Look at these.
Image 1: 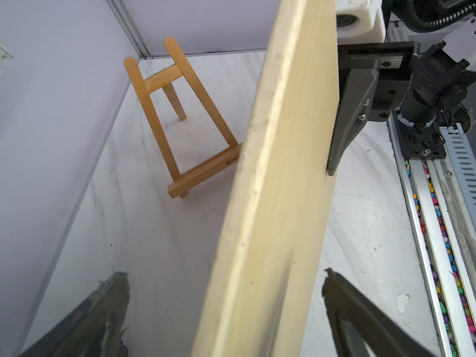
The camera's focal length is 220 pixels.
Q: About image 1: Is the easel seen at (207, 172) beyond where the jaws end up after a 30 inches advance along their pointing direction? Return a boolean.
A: false
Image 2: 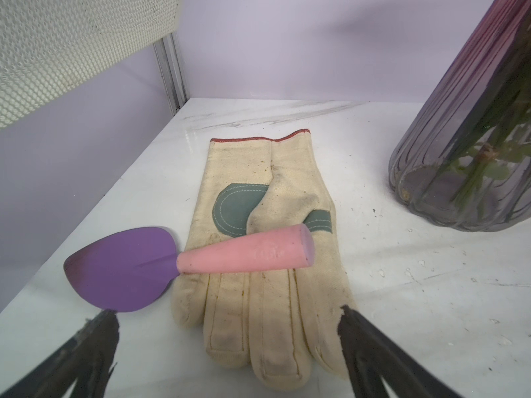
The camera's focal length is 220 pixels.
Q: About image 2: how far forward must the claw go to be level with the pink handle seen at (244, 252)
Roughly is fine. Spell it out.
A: two inches
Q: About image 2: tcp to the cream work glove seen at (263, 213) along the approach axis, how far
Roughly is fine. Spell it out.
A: four inches
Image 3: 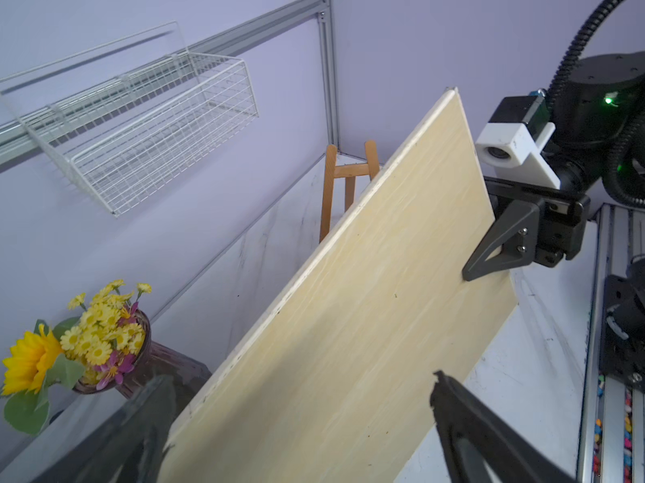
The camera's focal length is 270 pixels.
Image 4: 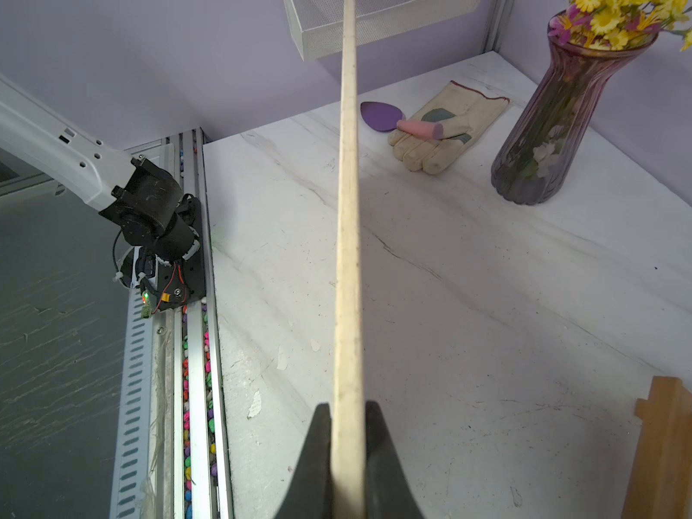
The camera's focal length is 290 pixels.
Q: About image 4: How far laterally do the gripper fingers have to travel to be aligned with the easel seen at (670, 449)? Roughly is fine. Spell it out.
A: eleven inches to the right
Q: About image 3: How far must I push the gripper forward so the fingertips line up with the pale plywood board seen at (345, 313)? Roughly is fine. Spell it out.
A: three inches
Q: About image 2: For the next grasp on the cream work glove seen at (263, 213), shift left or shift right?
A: right
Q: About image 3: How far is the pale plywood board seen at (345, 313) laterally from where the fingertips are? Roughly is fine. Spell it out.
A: one inch to the right
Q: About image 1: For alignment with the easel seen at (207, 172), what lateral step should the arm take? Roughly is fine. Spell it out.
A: two inches to the left
